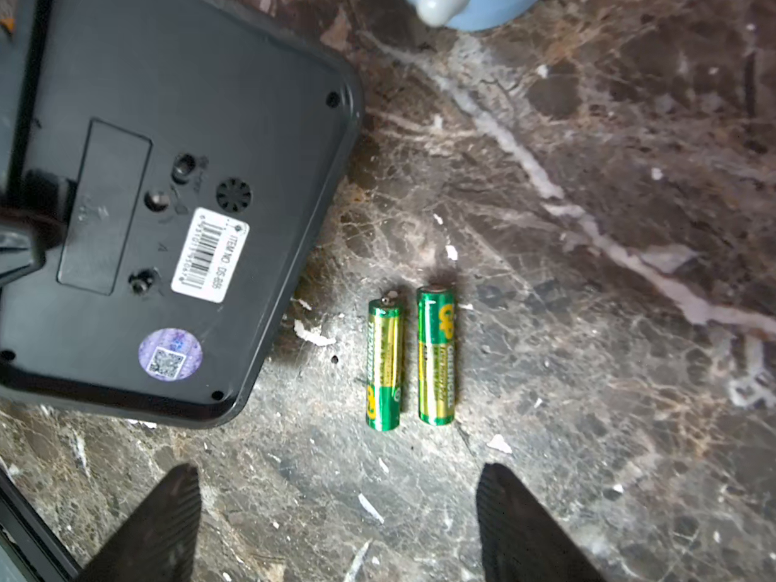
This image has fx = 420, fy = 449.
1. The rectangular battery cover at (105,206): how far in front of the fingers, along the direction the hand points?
Close to 68 millimeters.
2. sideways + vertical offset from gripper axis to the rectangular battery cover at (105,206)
The gripper should go 77 millimeters left and 35 millimeters up.
